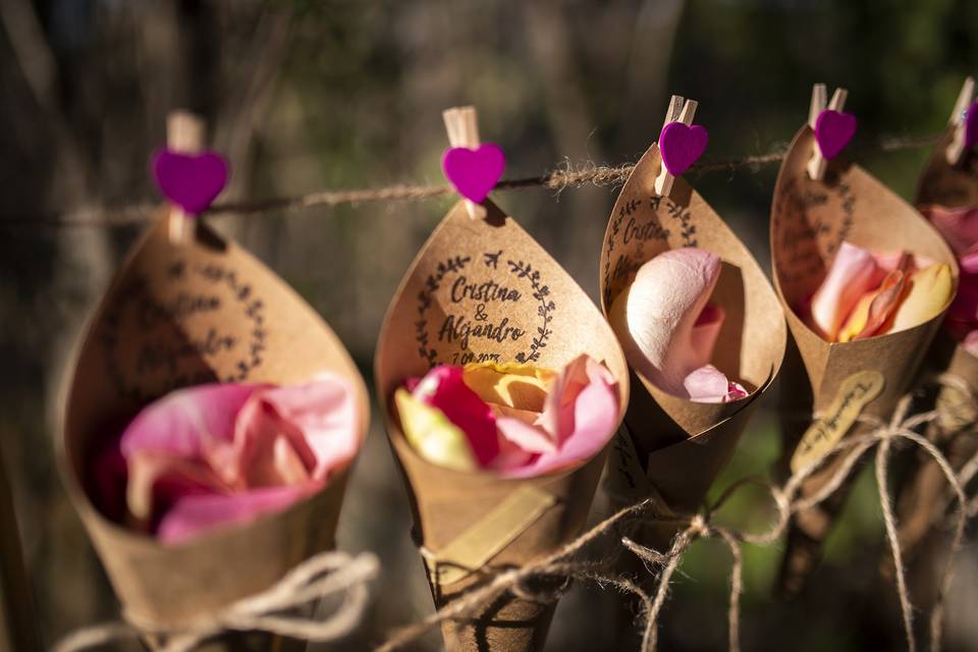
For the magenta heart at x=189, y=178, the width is two centimetres.
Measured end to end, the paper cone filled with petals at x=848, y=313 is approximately eighteen centimetres.
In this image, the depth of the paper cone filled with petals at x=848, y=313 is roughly thirty-four centimetres.
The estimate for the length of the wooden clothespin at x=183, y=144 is three centimetres.
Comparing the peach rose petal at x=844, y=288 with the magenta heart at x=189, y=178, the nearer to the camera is the magenta heart.
